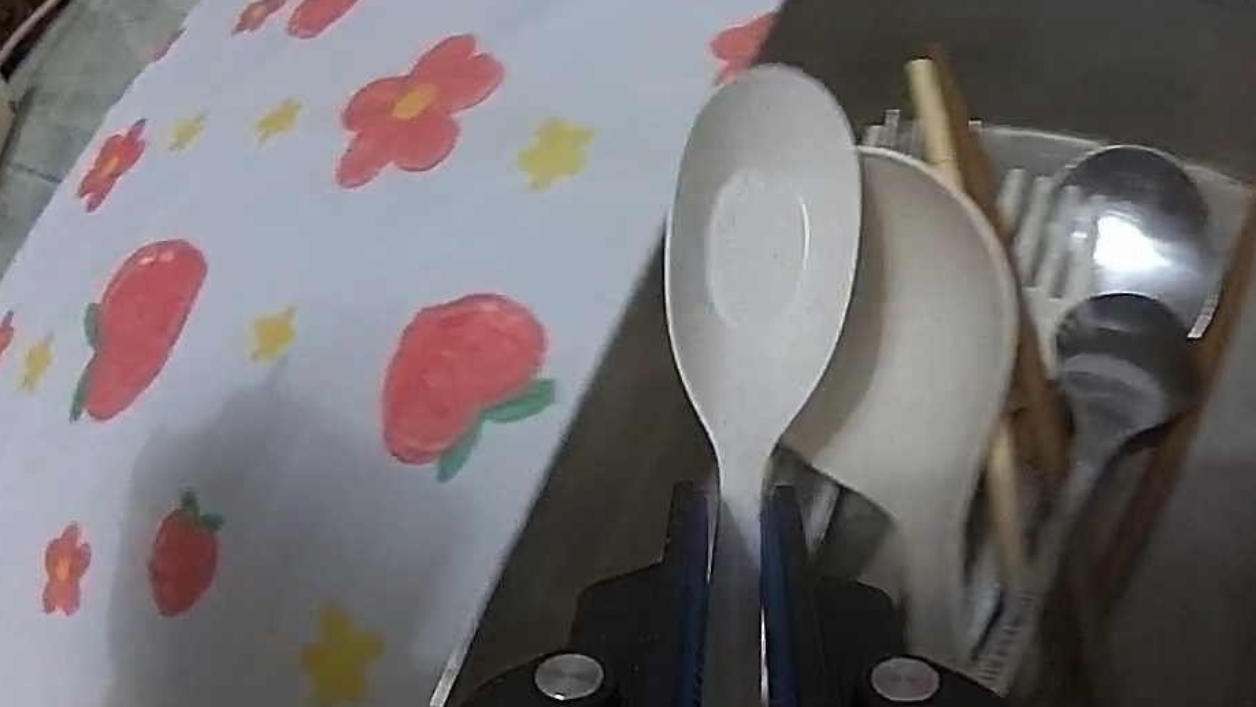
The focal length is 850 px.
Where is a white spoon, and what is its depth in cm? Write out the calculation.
Location: (900, 418)
Edges: (816, 389), (999, 420)
Size in the image = sqrt((999 - 816)^2 + (420 - 389)^2) = 186 px
True size: about 3.1 cm
Distance from the camera = focal length * true size / size in the image = 850 * 3.1 / 186 = 14.2 cm
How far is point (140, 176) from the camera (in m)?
0.320
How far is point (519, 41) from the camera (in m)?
0.274
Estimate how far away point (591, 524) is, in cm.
13.1
